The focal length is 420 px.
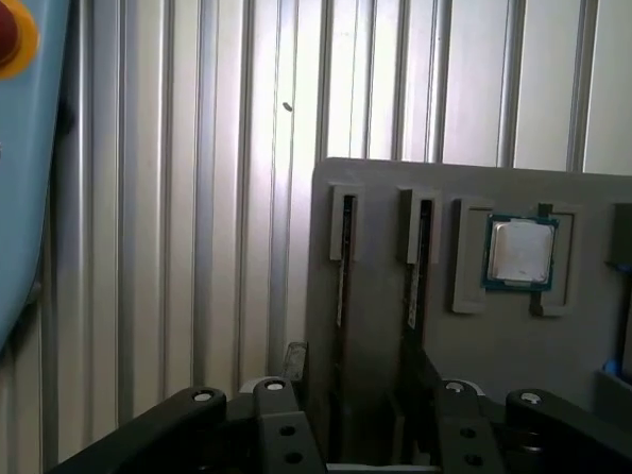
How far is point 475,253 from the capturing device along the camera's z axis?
0.210 metres

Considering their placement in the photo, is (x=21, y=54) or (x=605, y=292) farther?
(x=605, y=292)

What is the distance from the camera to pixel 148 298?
0.733 ft

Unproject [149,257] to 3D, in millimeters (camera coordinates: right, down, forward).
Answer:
(-88, 11, 222)

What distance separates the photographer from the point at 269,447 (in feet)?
0.277

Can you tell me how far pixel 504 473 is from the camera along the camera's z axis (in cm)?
7.4

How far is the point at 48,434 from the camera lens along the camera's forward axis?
22.8cm

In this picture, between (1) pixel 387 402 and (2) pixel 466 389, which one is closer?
(2) pixel 466 389

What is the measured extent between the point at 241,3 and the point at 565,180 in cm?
19.1

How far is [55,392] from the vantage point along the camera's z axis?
0.226 m

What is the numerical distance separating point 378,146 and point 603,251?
133 mm

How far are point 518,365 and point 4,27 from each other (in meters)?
0.284

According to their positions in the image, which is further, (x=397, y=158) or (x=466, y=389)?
(x=397, y=158)

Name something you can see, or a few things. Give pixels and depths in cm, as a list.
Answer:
- grey tray (377, 193): 21.2 cm
- ribbed metal table (197, 193): 22.0 cm
- ram (343, 259): 21.0 cm
- square silver chip (518, 250): 20.7 cm

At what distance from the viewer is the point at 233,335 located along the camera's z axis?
22.6 centimetres

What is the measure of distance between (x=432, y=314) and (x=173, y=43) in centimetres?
19.3

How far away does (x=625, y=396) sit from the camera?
20.5 centimetres

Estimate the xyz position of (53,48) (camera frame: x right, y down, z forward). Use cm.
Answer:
(-11.5, -8.2, 18.5)
